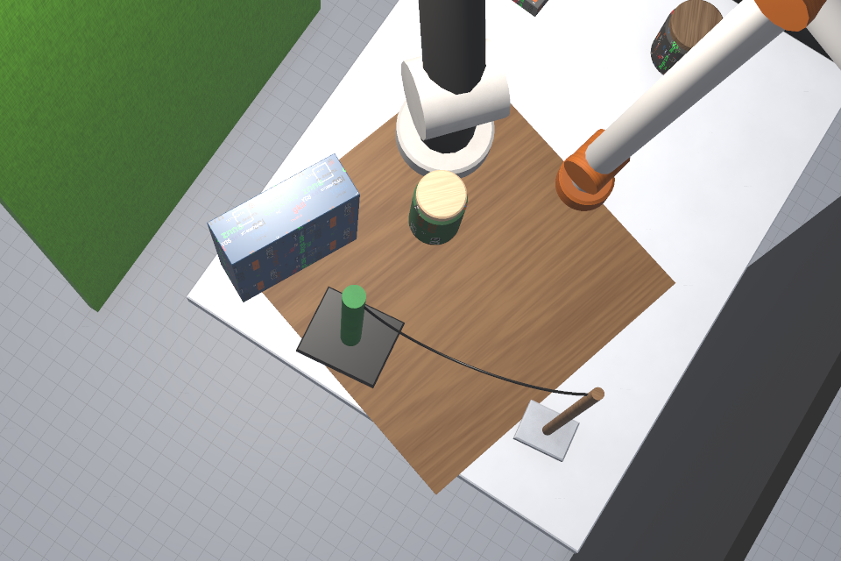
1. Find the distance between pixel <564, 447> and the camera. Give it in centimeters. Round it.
157 cm.
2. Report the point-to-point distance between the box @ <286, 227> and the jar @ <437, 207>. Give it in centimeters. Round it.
20 cm.
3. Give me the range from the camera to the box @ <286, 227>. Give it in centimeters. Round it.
142 cm.
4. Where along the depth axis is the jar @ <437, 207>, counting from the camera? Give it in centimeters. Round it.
152 cm.
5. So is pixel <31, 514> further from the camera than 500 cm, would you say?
No.
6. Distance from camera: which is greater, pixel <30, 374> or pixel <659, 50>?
Pixel <30, 374>.
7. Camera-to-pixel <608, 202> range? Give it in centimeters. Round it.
166 cm.
